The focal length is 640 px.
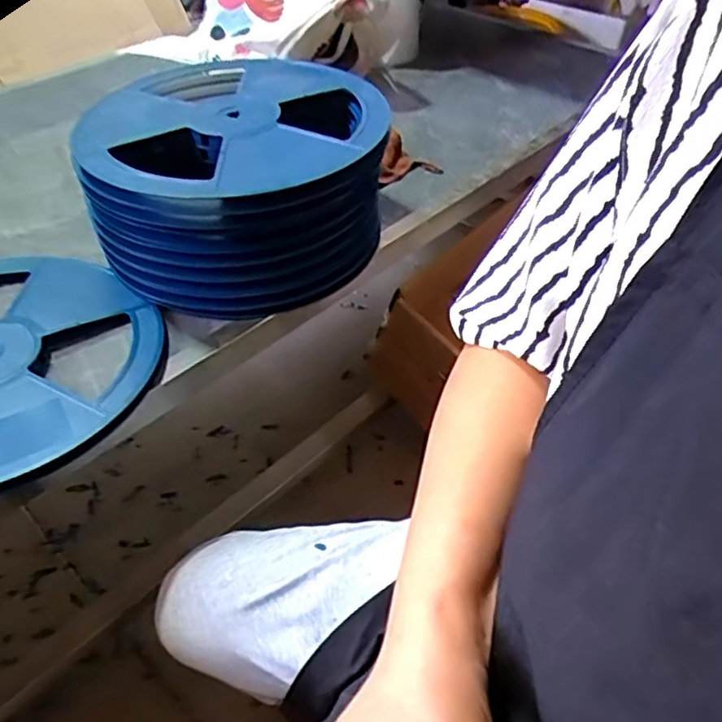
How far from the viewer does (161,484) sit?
1.029m

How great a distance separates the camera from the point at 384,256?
766 mm

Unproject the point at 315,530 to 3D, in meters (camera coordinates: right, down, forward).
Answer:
(-0.041, 0.154, 0.582)

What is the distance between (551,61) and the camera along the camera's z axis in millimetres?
1225

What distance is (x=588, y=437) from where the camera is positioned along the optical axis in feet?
0.788

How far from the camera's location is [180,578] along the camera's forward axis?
23.10 inches

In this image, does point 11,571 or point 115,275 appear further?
point 11,571

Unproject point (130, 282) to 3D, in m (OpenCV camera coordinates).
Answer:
(-0.243, -0.083, 0.673)

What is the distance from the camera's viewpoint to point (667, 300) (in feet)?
0.724

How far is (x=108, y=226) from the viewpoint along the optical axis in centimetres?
64.1

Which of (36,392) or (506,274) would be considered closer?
(506,274)

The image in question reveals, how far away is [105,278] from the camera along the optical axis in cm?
68.9

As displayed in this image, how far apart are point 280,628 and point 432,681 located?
33.0 cm

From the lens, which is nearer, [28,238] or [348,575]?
[348,575]

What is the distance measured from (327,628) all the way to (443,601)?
0.936ft

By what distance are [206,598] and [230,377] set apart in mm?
535

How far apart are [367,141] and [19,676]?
69.0 centimetres

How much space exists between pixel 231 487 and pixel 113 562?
0.202 m

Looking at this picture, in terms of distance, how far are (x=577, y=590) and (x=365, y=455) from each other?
0.839 meters

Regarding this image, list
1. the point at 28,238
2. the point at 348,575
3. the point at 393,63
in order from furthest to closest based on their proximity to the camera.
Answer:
the point at 393,63 > the point at 28,238 > the point at 348,575

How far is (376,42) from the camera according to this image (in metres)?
0.963

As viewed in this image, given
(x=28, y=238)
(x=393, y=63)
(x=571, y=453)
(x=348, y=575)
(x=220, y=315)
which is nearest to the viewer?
(x=571, y=453)

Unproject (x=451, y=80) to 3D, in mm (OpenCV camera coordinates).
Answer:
(144, -448, 1019)
